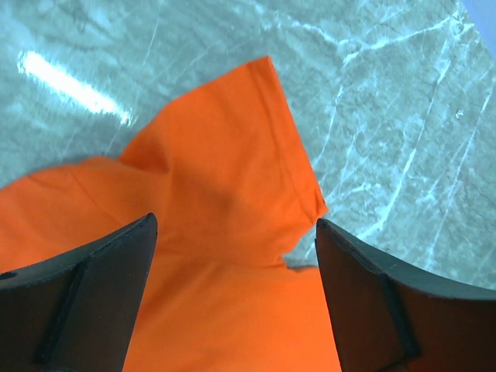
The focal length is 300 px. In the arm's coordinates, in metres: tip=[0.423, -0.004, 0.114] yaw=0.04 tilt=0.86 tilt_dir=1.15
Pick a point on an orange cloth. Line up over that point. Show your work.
Orange cloth: pixel (219, 167)
Spot straight below the gripper: (183, 195)
Gap right in the picture ≈ 0.031 m
Gap up in the picture ≈ 0.021 m
Picture right, in the arm's axes = (cos(yaw), sin(yaw)) = (cos(0.04), sin(0.04)) = (0.999, 0.040)
Picture up, in the arm's axes = (-sin(yaw), cos(yaw)) = (-0.040, 0.999)
Move = gap right * picture right + gap up * picture up = 0.031 * (0.999, 0.040) + 0.021 * (-0.040, 0.999) = (0.030, 0.022) m
Target = tip + move = (0.423, -0.004) + (0.030, 0.022) = (0.453, 0.018) m
Length of the move = sqrt(0.030^2 + 0.022^2) = 0.037 m
Already lined up (within 0.02 m)? 0.037 >= 0.02, so no
